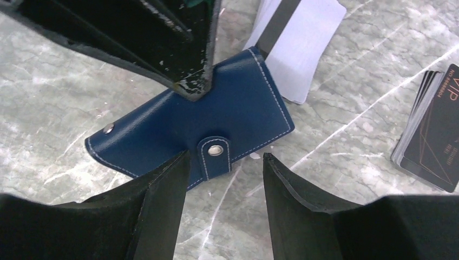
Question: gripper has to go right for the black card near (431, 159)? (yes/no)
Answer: Yes

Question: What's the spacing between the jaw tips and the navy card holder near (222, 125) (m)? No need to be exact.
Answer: Roughly 0.02 meters

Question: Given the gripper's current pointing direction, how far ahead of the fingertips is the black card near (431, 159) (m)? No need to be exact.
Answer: Roughly 0.02 meters

